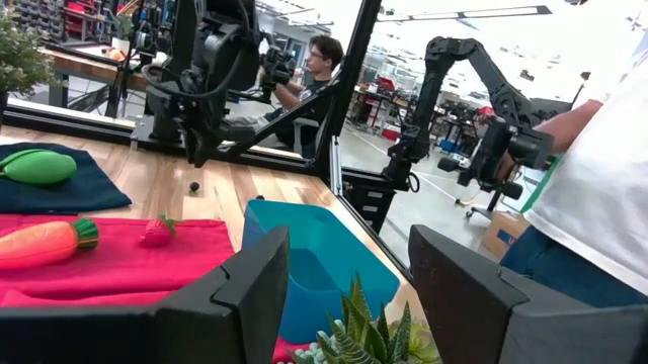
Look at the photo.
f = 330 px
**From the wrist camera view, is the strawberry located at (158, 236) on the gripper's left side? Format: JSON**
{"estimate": true}

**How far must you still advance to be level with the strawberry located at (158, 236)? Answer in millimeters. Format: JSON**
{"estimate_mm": 246}

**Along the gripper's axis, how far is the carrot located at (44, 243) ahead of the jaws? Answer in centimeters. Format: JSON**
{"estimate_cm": 17}

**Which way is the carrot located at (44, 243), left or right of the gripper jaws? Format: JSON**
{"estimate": "left"}

